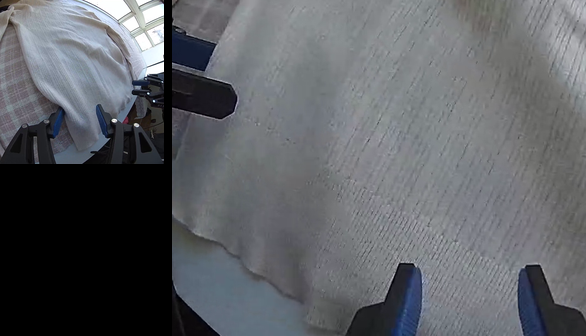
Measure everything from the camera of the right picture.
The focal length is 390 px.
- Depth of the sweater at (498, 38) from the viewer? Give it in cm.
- About 14.5cm
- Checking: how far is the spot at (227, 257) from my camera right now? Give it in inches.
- About 7.1in
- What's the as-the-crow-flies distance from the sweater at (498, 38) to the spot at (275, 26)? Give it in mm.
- About 110mm
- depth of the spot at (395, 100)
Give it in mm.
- About 155mm
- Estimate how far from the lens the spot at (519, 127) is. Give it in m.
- About 0.139m
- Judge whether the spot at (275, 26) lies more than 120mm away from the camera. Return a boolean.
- True
